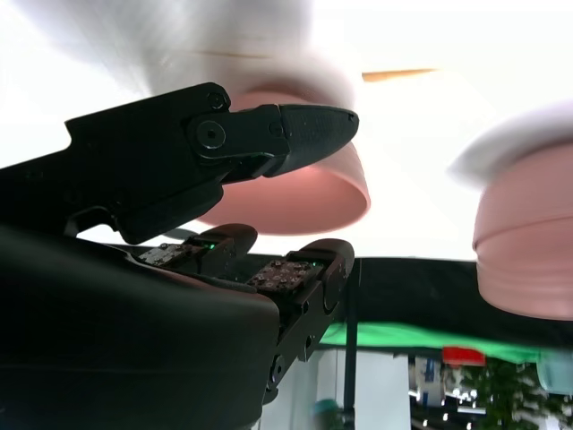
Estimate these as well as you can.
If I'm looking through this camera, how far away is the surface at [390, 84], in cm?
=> 19.2 cm from the camera.
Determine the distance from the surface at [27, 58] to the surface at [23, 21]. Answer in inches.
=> Around 1.1 in.
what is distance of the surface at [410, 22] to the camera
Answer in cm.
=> It's roughly 15.4 cm from the lens.
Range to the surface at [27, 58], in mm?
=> Its depth is about 186 mm.
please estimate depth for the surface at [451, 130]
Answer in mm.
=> I'd estimate 229 mm.
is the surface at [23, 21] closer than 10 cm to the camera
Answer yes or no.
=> no
